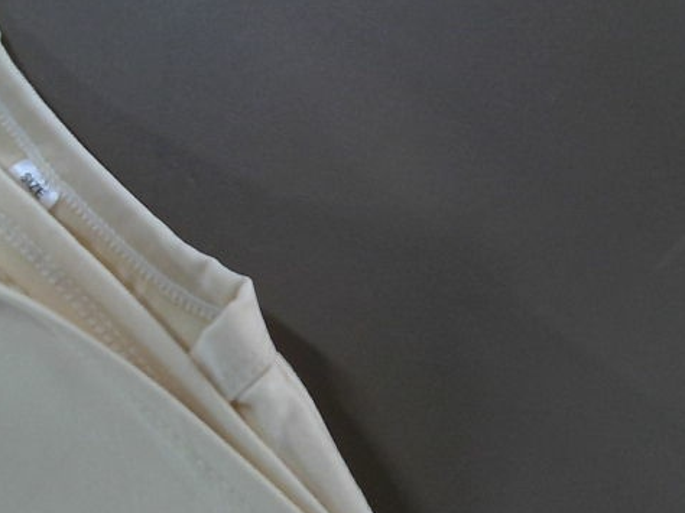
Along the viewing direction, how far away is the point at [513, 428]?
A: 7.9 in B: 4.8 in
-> A
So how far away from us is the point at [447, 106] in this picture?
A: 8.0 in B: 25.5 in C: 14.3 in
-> A
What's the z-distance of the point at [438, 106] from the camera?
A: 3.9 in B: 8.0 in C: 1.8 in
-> B
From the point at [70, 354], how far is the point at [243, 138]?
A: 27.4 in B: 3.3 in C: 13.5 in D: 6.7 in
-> B
